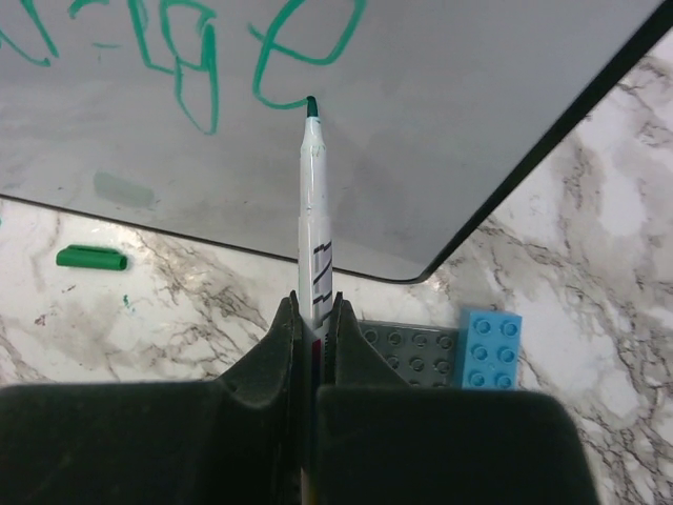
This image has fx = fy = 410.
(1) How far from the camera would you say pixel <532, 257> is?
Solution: 27.3 centimeters
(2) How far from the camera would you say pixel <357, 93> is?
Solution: 11.8 centimeters
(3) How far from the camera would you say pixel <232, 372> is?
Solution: 8.2 centimeters
